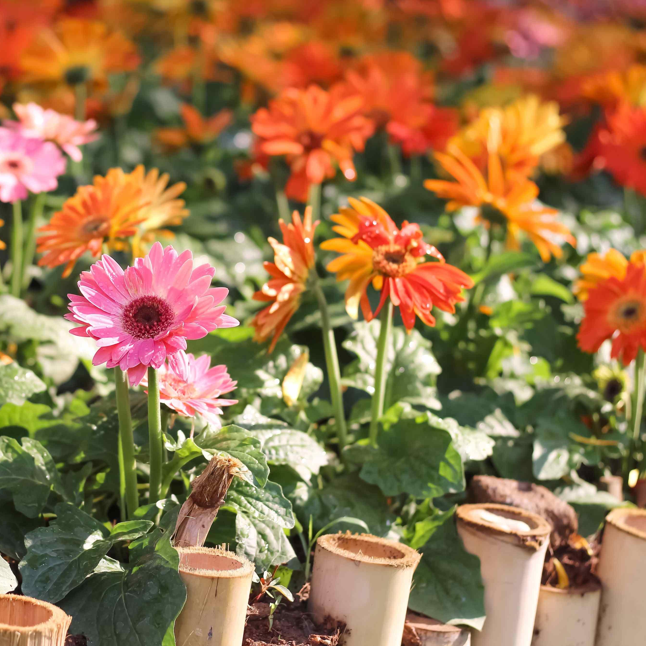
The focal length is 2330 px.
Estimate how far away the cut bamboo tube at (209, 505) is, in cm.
131.0
